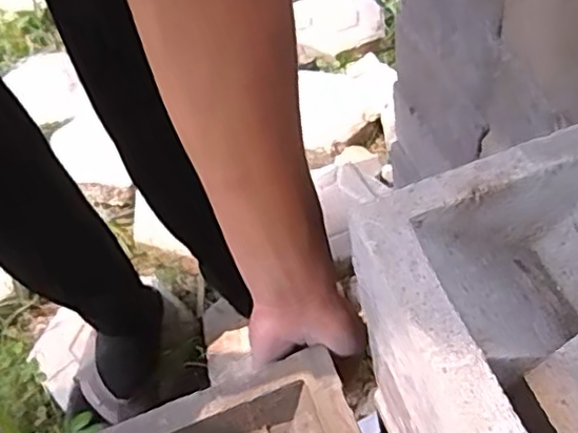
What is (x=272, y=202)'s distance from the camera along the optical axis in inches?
15.75

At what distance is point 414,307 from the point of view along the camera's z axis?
258 mm

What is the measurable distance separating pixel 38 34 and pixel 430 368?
1402mm

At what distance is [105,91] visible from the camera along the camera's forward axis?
645 millimetres

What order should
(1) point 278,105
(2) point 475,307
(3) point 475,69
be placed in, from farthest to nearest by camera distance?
1. (3) point 475,69
2. (1) point 278,105
3. (2) point 475,307

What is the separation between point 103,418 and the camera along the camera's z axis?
2.627 feet

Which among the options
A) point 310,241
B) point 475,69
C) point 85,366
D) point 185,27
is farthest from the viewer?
point 85,366

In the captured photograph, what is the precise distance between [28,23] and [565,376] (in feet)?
4.694

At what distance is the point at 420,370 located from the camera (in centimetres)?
25.7

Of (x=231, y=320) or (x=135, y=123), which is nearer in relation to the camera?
(x=135, y=123)

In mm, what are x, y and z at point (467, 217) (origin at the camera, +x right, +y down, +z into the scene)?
(90, 0, 302)

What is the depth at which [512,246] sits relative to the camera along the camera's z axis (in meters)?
0.330

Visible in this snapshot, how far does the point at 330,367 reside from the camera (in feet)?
1.505

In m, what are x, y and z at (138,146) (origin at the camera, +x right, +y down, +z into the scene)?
(-0.142, -0.067, 0.669)

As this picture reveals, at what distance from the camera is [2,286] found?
1017 mm

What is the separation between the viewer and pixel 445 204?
29.4 centimetres

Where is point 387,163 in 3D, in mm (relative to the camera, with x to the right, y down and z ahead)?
(178, -92, 1094)

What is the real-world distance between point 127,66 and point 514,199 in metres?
0.429

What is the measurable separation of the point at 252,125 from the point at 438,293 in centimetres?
16.2

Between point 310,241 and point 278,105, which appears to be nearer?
point 278,105

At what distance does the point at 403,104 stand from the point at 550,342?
0.559m

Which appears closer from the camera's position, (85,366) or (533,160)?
(533,160)
